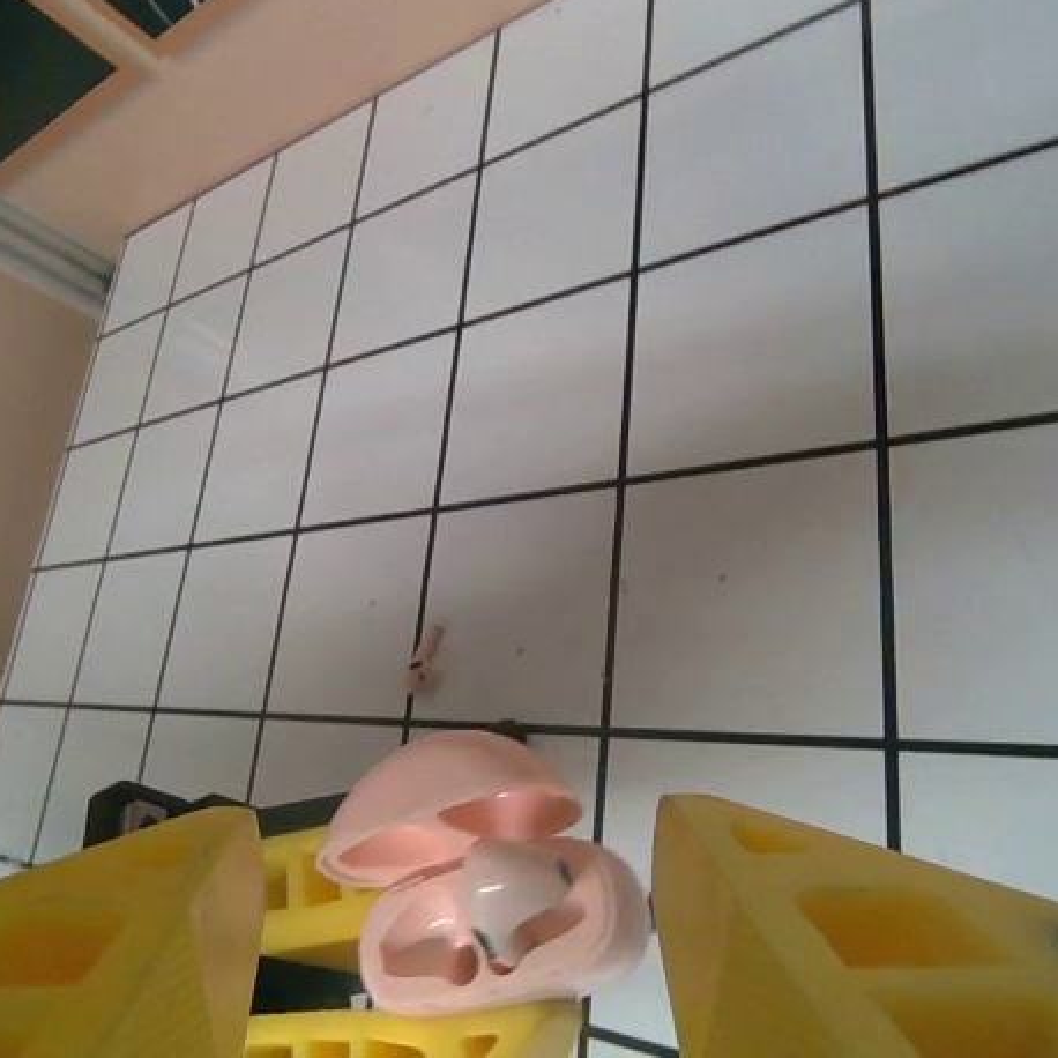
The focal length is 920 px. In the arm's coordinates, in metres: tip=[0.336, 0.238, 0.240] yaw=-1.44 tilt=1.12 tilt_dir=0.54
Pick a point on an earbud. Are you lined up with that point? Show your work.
Earbud: pixel (518, 883)
Spot straight below the gripper: (986, 944)
Offset right in the image ≈ -0.024 m
Offset up in the image ≈ 0.002 m
Image right, in the arm's axes = (cos(yaw), sin(yaw)) = (cos(-1.44), sin(-1.44)) = (0.130, -0.991)
Image up, in the arm's axes = (-sin(yaw), cos(yaw)) = (0.991, 0.130)
Move = offset right × image right + offset up × image up = -0.024 × (0.130, -0.991) + 0.002 × (0.991, 0.130) = (-0.001, 0.024) m
Target = tip + move = (0.336, 0.238) + (-0.001, 0.024) = (0.335, 0.262) m
Distance to move = √((-0.001)² + 0.024²) = 0.024 m
Lined up (within 0.02 m)? 0.024 ≥ 0.02, so no
